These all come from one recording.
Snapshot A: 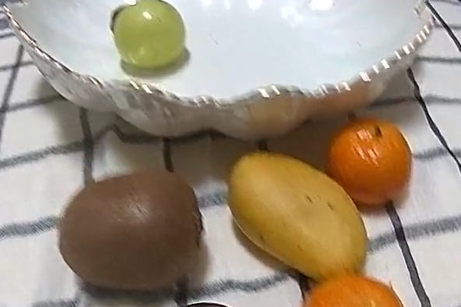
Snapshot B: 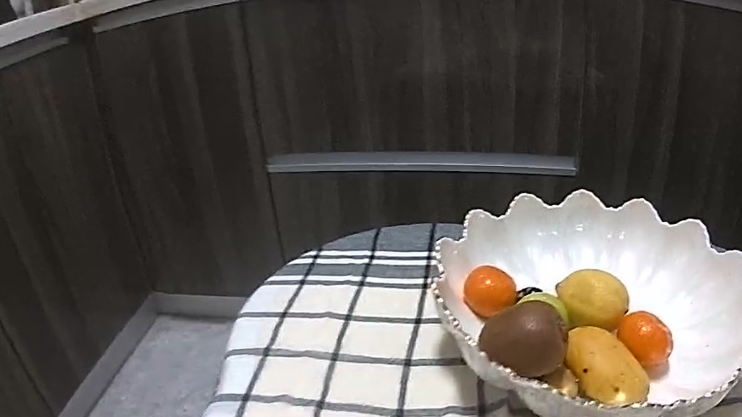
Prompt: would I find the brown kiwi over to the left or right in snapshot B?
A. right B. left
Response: A

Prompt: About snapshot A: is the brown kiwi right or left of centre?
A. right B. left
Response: B

